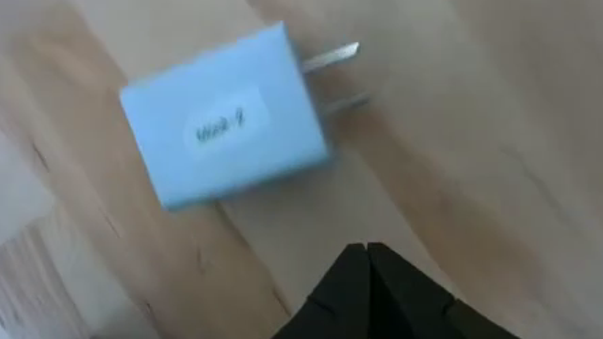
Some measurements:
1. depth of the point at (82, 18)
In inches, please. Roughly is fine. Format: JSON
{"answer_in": 5}
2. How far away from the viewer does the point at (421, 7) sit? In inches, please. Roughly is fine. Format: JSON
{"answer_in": 5}
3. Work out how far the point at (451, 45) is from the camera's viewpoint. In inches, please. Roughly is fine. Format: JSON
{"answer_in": 5}
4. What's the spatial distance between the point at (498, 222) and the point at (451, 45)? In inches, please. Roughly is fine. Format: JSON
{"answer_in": 2}
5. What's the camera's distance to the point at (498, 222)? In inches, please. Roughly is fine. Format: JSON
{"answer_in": 5}
